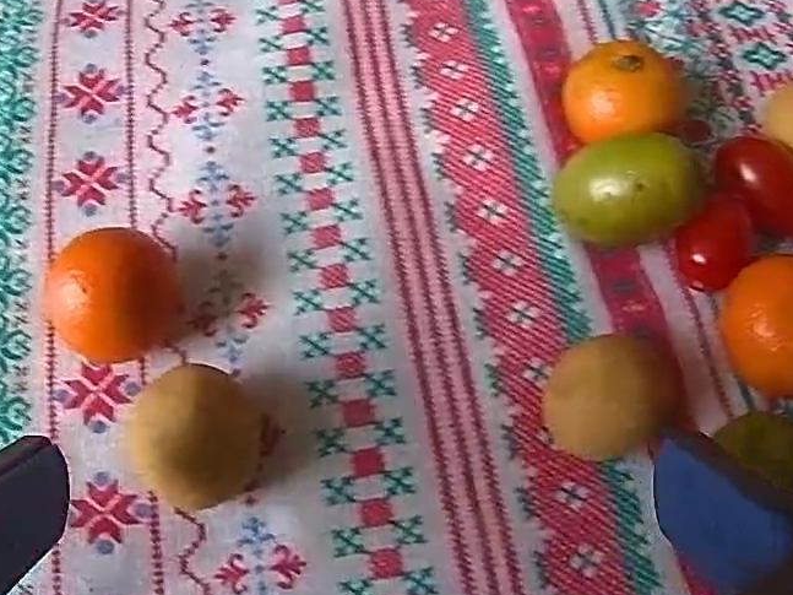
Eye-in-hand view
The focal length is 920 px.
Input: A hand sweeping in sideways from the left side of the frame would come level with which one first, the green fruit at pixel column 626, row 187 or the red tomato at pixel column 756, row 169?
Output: the green fruit
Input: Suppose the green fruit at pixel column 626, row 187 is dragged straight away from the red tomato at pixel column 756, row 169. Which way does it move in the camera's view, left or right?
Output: left
